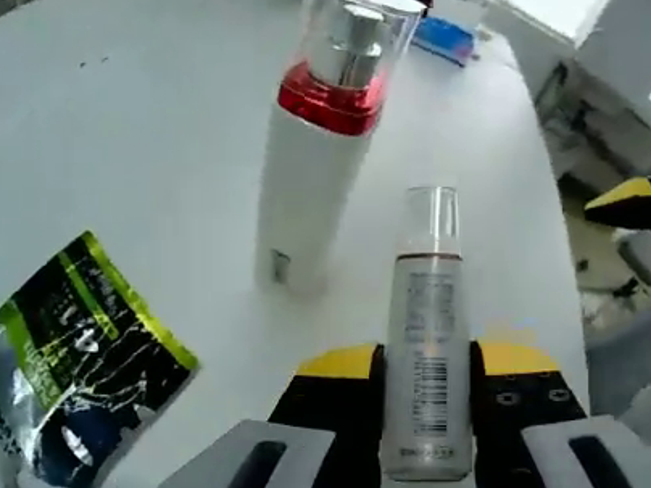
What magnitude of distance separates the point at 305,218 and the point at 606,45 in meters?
2.29

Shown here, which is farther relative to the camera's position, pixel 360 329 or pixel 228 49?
pixel 228 49

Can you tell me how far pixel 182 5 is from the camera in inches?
19.06

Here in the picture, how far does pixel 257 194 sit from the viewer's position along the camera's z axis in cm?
25.4

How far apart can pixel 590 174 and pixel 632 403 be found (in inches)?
85.70

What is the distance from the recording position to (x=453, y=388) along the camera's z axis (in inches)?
3.60

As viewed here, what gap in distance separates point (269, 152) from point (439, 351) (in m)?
0.10

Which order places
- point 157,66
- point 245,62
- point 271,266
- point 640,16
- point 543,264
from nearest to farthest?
1. point 271,266
2. point 543,264
3. point 157,66
4. point 245,62
5. point 640,16

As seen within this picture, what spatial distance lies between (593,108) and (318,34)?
2134 millimetres

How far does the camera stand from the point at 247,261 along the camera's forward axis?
0.711 ft

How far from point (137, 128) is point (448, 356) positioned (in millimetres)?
302

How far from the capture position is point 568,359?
0.21 meters

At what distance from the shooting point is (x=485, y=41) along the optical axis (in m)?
0.95

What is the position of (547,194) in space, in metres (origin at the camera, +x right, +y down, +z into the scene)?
(0.275, -0.058, 0.360)

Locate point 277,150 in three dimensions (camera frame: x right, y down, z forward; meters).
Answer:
(-0.019, -0.035, 0.128)

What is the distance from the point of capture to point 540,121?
1624 millimetres

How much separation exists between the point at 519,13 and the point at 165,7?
6.413 ft

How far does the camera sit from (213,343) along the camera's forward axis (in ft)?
0.58

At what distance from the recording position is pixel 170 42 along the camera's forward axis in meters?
0.38

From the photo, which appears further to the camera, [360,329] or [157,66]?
[157,66]

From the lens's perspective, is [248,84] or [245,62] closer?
[248,84]

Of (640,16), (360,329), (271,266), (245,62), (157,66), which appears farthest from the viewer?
(640,16)

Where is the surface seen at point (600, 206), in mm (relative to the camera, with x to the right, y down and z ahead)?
(150, -17, 143)
